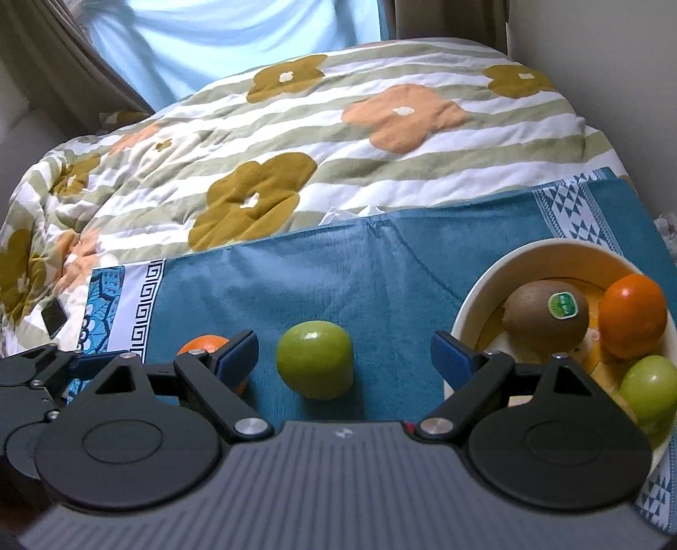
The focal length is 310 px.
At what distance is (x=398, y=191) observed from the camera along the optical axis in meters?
0.56

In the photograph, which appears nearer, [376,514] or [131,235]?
[376,514]

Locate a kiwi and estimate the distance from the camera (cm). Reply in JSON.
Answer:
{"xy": [546, 313], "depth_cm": 16.3}

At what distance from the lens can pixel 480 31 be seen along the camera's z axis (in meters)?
0.96

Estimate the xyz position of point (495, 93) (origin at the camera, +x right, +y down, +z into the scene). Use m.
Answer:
(0.400, -0.435, 0.670)

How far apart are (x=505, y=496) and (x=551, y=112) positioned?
0.80 meters

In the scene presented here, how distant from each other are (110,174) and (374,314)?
1017 mm

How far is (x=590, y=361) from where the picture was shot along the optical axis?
16.7cm

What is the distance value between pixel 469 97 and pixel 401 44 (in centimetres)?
38.0

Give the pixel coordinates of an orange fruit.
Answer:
(633, 315)

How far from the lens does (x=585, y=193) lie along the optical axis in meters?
0.24

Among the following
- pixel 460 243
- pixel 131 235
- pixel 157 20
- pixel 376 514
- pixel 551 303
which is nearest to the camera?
pixel 376 514

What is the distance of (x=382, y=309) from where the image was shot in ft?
0.76

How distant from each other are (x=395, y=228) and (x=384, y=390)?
0.14 meters

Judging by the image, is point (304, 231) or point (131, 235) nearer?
point (304, 231)

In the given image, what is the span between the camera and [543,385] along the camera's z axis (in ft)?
0.22

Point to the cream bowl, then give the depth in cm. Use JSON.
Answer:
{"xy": [478, 288], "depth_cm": 19.0}

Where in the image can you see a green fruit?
(650,387)

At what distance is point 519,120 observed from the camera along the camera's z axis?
0.59 meters

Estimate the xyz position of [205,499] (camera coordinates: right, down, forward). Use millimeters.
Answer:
(-21, 37, 35)

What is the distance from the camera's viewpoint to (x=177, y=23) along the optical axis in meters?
0.94
